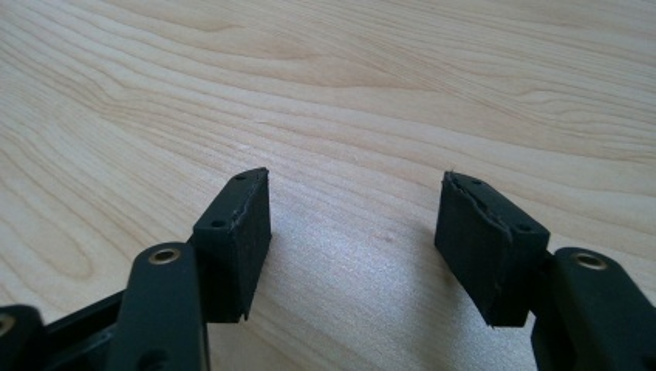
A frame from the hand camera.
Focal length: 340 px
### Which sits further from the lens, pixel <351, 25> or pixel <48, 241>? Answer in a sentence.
Between pixel <48, 241> and pixel <351, 25>, the greater distance from the camera belongs to pixel <351, 25>.

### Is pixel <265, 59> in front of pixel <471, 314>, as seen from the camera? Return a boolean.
False

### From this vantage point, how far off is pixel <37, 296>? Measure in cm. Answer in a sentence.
The distance between the camera and pixel <37, 296> comes out to 9.5 cm.

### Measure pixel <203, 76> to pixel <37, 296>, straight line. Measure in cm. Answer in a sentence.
A string stretched from pixel <203, 76> to pixel <37, 296> would measure 10.4 cm.

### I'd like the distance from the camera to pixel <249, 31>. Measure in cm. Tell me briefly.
Looking through the camera, pixel <249, 31> is about 17.6 cm away.

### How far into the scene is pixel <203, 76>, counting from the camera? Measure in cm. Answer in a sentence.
From the viewpoint of this photo, pixel <203, 76> is 15.4 cm away.

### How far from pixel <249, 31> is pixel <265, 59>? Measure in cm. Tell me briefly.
Straight-line distance, pixel <265, 59> to pixel <249, 31>: 2.7 cm.

